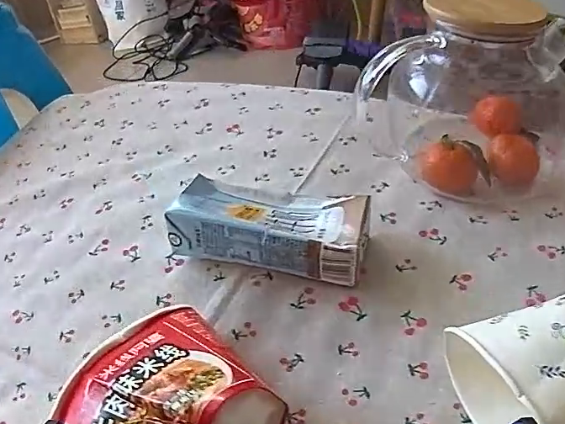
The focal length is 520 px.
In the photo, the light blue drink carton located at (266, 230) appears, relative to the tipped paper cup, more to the left.
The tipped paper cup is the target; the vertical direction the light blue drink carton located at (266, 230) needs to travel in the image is down.
